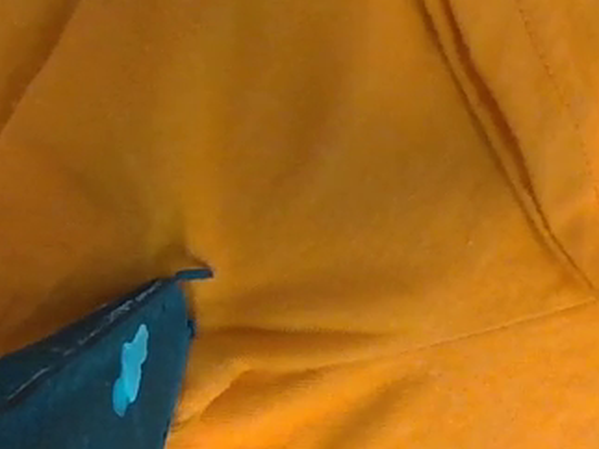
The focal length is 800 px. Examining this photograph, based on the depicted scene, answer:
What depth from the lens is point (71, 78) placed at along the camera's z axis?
0.131 metres

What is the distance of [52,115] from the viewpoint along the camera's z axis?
13.3 centimetres

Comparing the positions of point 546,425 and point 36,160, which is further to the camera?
point 546,425

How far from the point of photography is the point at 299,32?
0.138 meters

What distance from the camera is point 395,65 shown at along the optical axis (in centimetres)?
14.5

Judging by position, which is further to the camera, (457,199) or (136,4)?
(457,199)

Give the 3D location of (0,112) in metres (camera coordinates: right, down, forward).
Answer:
(-0.046, -0.018, 0.132)

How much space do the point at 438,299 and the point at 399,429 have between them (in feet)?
0.120

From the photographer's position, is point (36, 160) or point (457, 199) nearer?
point (36, 160)

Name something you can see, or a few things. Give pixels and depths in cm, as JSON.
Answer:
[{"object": "orange cloth", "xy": [349, 89], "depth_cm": 14.5}]

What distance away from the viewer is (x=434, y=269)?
6.33 inches

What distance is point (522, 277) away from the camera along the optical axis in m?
0.170

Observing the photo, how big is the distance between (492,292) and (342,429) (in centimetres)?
4.5

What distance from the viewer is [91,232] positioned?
0.141m

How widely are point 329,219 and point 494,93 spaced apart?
40 mm

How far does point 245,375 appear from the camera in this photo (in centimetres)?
16.1

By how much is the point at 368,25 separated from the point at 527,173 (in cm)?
4.6

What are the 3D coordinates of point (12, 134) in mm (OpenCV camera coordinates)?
(-45, -14, 133)
